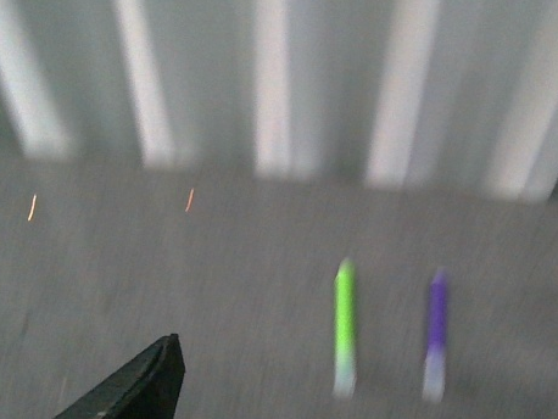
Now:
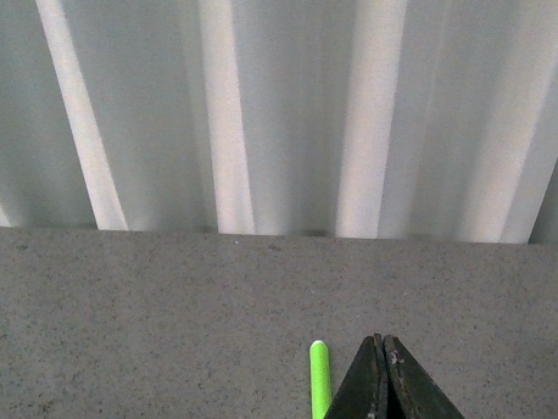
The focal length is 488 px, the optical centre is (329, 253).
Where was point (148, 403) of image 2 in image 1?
[191, 312]
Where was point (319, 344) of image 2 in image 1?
[345, 273]
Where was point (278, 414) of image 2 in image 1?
[305, 329]
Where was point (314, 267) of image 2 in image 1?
[343, 208]
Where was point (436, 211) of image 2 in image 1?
[462, 164]
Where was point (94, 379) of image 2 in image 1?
[144, 289]
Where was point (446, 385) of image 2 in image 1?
[457, 317]
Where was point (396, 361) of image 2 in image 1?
on the gripper
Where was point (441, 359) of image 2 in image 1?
[455, 295]
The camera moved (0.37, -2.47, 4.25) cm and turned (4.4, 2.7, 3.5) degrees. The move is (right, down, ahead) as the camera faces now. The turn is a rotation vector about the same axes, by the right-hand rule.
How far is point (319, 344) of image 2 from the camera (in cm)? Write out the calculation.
Same point in image 1: (345, 273)
Lens distortion: small
Without the rotation = (345, 273) rotated by (-4.4, -2.7, -3.5) degrees = (324, 310)
Shift in y = 310 - 344 = -34 px
Pixels from centre = 310 - 253 = 57 px
Depth = (focal length * move down - pixels from centre * move ahead) / shift = (488 * (-2.47) - 57 * 4.25) / (-34) = (-1205.36 - 242.25) / (-34) = -1447.61 / (-34) = 42.6 cm
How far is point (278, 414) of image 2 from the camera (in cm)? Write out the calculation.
Same point in image 1: (305, 329)
Lens distortion: small
Without the rotation = (305, 329) rotated by (-4.4, -2.7, -3.5) degrees = (287, 370)
Shift in y = 370 - 414 = -44 px
Pixels from centre = 370 - 253 = 117 px
Depth = (focal length * move down - pixels from centre * move ahead) / shift = (488 * (-2.47) - 117 * 4.25) / (-44) = (-1205.36 - 497.25) / (-44) = -1702.61 / (-44) = 38.7 cm
